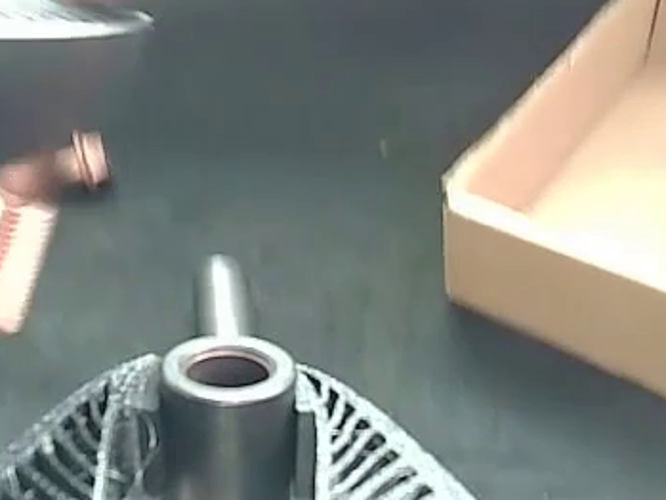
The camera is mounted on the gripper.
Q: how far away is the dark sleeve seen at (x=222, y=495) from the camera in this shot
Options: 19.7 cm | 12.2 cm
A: 12.2 cm
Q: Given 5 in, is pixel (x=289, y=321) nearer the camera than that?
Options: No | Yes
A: No
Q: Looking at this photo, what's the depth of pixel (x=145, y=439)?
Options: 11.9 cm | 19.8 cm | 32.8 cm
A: 11.9 cm
